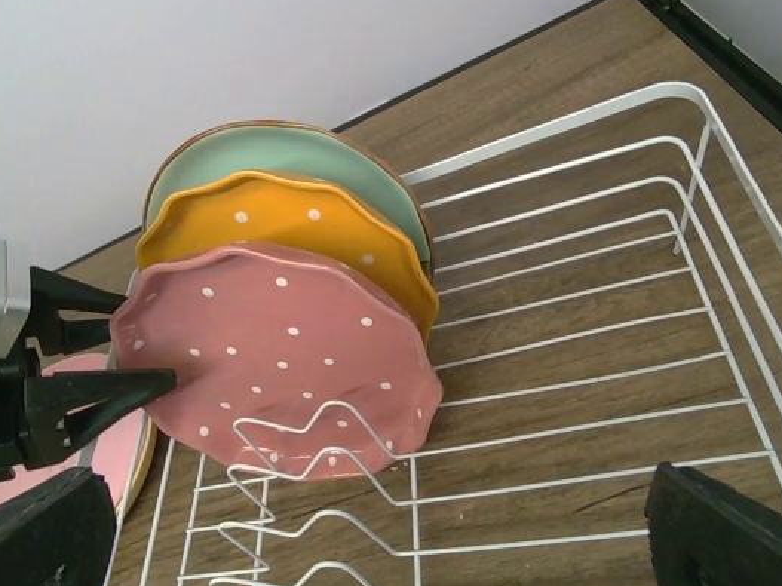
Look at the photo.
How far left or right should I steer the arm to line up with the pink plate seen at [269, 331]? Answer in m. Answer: Close to 0.061 m to the left.
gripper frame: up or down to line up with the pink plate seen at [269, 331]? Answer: To aim directly at the pink plate seen at [269, 331], the end effector must shift, in its own frame, down.
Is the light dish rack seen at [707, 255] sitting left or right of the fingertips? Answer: Right, no doubt.
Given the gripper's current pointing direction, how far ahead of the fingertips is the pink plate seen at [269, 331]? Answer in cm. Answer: Roughly 21.6 cm ahead of the tips.
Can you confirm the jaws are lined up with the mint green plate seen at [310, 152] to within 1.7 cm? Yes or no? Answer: no
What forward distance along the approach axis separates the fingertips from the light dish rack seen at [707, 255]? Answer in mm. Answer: Around 289 mm forward.
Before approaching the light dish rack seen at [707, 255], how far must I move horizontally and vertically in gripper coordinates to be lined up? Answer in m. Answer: To center the light dish rack seen at [707, 255] on the tool axis, the gripper moves 0.220 m to the right and 0.068 m down.
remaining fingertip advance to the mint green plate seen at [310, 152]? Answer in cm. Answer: The mint green plate seen at [310, 152] is 25.9 cm ahead.
